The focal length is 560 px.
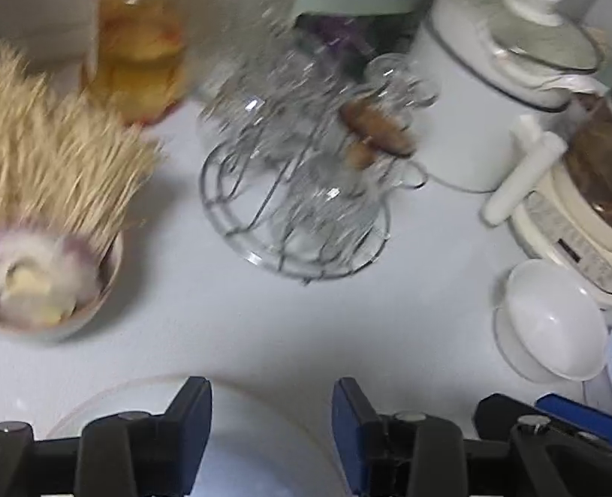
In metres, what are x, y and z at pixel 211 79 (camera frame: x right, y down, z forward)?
(-0.087, -0.159, 0.505)

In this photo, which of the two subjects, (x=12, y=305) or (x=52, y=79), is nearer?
(x=12, y=305)

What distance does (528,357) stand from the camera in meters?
0.429

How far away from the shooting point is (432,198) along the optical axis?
21.81 inches

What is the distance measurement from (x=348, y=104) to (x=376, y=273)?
154 millimetres

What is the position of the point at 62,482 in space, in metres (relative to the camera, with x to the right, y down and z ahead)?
(-0.044, 0.043, 0.090)

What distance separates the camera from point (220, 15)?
0.468 metres

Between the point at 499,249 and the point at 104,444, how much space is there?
512mm

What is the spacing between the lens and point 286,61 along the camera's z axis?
400mm

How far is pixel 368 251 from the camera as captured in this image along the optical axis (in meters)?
0.481

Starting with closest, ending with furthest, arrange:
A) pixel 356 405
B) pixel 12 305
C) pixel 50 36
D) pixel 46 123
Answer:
pixel 356 405 < pixel 12 305 < pixel 46 123 < pixel 50 36

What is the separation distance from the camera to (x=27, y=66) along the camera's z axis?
0.470 m

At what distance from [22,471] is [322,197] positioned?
12.54 inches

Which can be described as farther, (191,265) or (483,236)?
(483,236)

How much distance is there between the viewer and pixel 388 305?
457 mm

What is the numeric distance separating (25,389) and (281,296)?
200 mm

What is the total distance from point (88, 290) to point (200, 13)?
28.1 cm

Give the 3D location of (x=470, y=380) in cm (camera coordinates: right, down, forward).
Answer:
(13.5, 10.7, 43.7)

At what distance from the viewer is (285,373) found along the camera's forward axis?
390 mm

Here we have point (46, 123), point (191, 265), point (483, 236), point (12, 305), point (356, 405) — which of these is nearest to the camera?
point (356, 405)

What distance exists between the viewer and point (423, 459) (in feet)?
0.291

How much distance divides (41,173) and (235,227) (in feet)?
0.570

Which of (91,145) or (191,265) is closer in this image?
(91,145)
